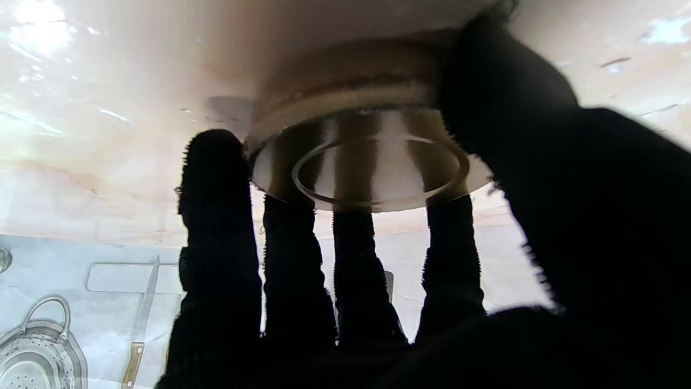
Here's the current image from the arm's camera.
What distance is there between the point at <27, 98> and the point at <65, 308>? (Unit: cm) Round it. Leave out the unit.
68
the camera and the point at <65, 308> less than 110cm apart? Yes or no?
yes
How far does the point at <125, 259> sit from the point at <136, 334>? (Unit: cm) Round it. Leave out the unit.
14
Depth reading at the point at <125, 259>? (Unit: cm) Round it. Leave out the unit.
57
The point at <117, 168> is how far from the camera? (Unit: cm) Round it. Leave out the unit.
15
